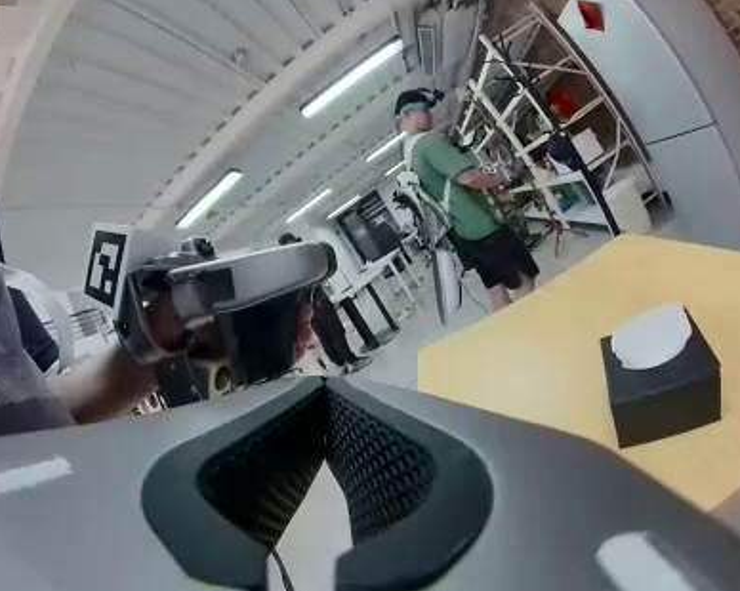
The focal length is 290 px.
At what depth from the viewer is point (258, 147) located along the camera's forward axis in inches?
122.76

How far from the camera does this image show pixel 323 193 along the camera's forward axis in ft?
15.360

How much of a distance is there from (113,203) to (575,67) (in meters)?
4.781

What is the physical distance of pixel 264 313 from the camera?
196mm

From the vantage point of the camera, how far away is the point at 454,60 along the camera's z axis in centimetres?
313.3

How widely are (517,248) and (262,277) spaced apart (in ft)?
4.762

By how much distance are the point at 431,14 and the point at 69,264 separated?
5.478 meters

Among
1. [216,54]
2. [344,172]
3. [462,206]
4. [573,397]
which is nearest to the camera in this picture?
[573,397]

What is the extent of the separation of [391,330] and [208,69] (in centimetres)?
340.4

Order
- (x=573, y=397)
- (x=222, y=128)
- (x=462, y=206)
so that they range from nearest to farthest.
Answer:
(x=573, y=397) → (x=462, y=206) → (x=222, y=128)

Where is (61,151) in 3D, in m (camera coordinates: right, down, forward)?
(-2.387, -1.000, 1.299)

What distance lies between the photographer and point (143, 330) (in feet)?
0.489

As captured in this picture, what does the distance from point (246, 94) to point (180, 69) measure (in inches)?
31.41

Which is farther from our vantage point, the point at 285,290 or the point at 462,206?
the point at 462,206

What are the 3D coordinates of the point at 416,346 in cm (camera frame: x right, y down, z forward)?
(45.9, 50.0, 290.8)

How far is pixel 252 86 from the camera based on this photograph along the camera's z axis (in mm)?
2074

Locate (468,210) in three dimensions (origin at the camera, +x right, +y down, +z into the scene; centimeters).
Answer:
(45.5, -37.1, 126.1)

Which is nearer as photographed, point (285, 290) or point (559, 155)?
point (285, 290)

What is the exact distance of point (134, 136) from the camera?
1.727 m

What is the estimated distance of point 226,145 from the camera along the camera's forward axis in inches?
96.08

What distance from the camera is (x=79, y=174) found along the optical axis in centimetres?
163.0

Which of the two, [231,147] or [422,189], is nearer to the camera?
[422,189]

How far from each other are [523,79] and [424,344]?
7.724 ft
